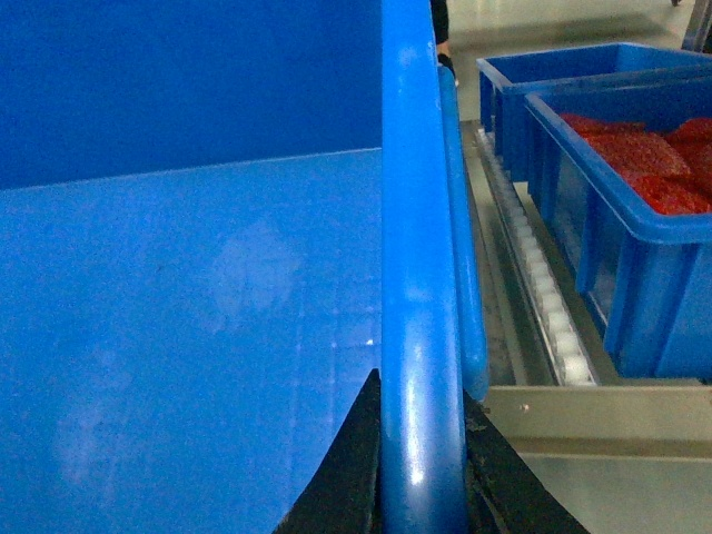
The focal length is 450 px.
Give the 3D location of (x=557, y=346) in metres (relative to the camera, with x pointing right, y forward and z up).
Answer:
(0.209, 0.478, -0.076)

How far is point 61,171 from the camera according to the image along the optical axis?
32.3cm

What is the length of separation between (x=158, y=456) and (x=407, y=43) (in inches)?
9.35

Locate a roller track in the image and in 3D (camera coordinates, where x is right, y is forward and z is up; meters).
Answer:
[545,302], at (0.223, 0.544, -0.032)

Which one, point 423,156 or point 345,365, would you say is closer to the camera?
point 423,156

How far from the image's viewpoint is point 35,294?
0.300 metres

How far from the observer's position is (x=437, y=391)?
79 mm

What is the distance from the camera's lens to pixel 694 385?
1.300ft

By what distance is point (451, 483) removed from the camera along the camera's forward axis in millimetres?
73

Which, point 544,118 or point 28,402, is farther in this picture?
point 544,118

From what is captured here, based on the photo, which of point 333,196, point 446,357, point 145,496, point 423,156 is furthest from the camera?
point 333,196

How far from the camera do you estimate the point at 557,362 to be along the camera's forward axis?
18.26 inches

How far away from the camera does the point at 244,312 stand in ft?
0.887

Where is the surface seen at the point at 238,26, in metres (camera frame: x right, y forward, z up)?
(-0.064, 0.229, 0.129)

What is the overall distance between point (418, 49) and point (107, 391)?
0.850ft

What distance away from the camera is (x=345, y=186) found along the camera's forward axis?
0.991 feet

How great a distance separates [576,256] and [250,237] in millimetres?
442

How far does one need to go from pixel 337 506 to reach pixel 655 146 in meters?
0.741
